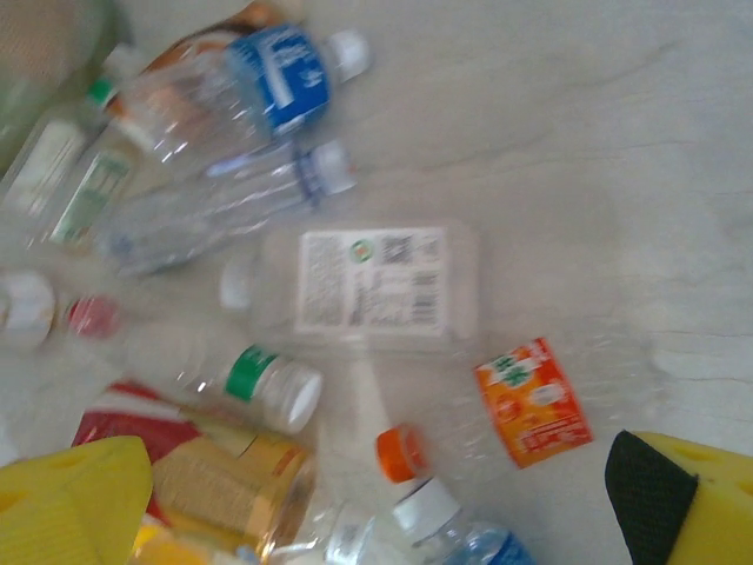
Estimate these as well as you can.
If this image were mirrored top-to-bottom, would the crushed orange-labelled bottle seen at (531, 400) then be to the left or right of the blue-labelled bottle seen at (277, 77)?
right
Should the camera pan right to bring the crushed orange-labelled bottle seen at (531, 400) to the centre of the shot?
yes
